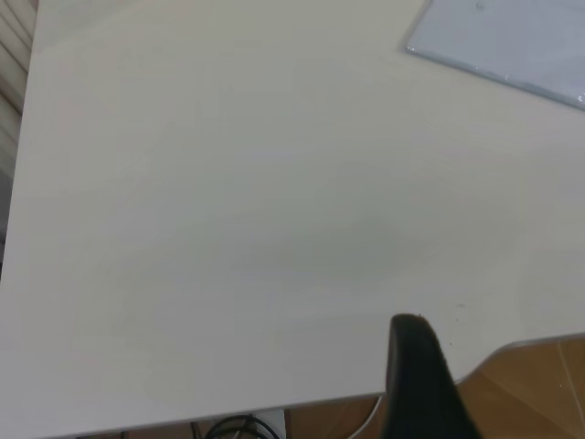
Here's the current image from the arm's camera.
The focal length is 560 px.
**How much deeper does the point at (363,93) sit in the image than the point at (112,390)?
(1) 15.5 cm
(2) 7.4 cm
(3) 10.7 cm
(4) 22.4 cm**
3

**How far does the camera sit from the point at (258,333)?
(1) 82.0 cm
(2) 46.2 cm
(3) 145.5 cm**
2

**what depth is the point at (115,223) at
(1) 53.1 cm
(2) 105.3 cm
(3) 26.8 cm**
1

**In this image, is the point at (558,313) over 70 cm away from the camera?
(1) No
(2) Yes**
1

**How far into the scene is the point at (375,123), counting from the camera?
(1) 16.2 cm
(2) 29.8 cm
(3) 54.6 cm**
3

**The point at (558,313) and the point at (15,410): distance?
(1) 176.4 cm
(2) 44.2 cm
(3) 352.6 cm
(4) 88.3 cm**
2

**Is the point at (15,410) more than 20 cm from where the picture was taken?
(1) No
(2) Yes**
2

**Roughly how far is the point at (115,223) from the point at (258,333) in the actual scene?
(1) 18.0 cm
(2) 11.9 cm
(3) 27.2 cm**
1

